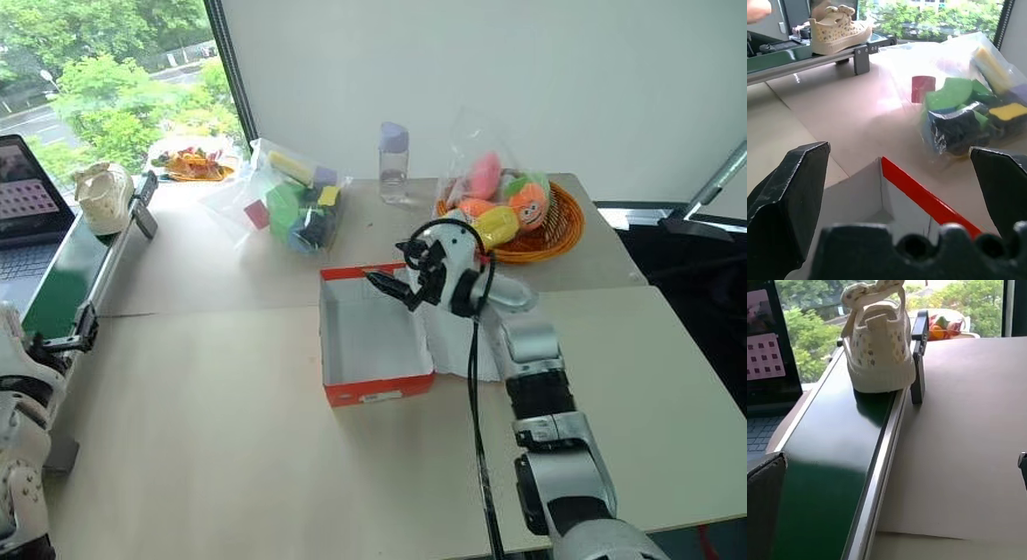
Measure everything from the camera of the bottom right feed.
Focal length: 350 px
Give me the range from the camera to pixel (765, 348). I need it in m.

Looks like 0.601 m.

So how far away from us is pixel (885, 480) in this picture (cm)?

It's roughly 27.9 cm from the lens.

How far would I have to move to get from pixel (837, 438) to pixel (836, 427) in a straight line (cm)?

It comes to 1.8 cm.

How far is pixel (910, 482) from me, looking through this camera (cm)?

About 31.5 cm from the camera.

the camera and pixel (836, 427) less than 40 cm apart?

Yes

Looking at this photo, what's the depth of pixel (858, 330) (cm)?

Roughly 33.6 cm from the viewpoint.

